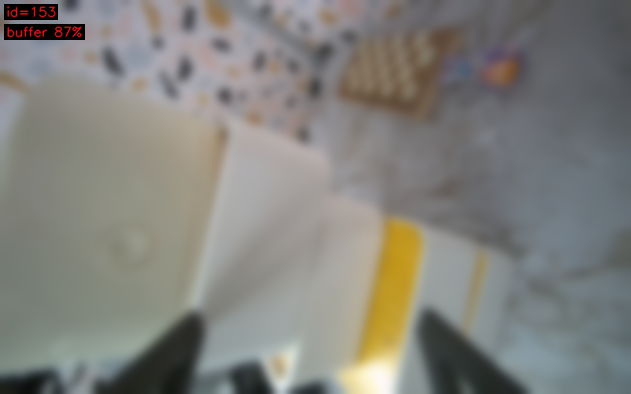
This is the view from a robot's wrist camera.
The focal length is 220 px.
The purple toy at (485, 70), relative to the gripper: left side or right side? right
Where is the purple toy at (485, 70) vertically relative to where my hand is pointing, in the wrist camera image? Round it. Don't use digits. up by ten centimetres
